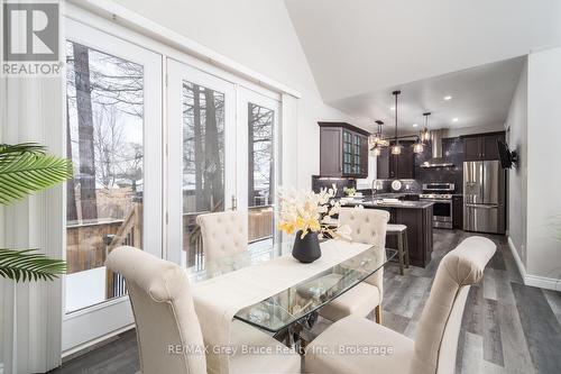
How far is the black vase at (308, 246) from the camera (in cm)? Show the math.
Edge pixels: (308, 230), (308, 263)
Real size ≈ 22.2 cm
Size in the image = 263 - 230 = 33 px
Focal length ≈ 260 px
Depth = focal length × real size / size in the image = 260 × 22.2 / 33 = 174.9 cm
